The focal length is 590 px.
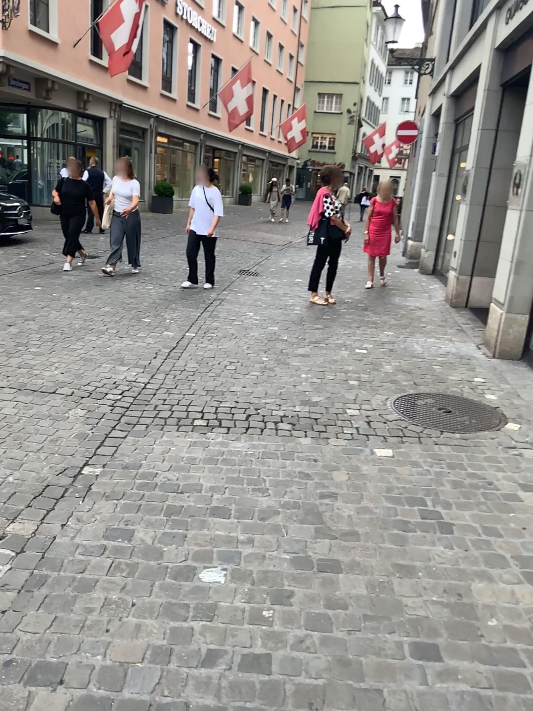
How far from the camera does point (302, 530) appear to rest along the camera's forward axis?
8.10ft

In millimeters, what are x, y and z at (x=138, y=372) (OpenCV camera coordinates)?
(-932, 180, 4336)

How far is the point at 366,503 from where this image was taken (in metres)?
2.72

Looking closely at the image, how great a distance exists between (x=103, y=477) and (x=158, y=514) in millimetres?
432

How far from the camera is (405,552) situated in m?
2.36

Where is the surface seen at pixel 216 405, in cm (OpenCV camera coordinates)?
(-31, 37, 380)

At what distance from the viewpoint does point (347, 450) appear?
129 inches

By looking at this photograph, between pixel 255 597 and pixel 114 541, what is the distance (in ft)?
2.07

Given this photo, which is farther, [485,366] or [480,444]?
[485,366]

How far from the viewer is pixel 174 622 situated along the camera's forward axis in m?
1.91

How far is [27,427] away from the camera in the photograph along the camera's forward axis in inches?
128

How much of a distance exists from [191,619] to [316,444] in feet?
5.04

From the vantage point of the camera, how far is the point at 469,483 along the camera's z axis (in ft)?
9.72

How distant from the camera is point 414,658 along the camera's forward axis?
1.81 metres

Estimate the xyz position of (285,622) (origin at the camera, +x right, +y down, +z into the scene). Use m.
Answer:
(0.07, 0.90, 1.94)

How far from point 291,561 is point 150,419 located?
5.04ft

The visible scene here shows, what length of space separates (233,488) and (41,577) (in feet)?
3.12

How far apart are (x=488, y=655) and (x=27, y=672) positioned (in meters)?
1.37

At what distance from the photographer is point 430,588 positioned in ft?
7.06
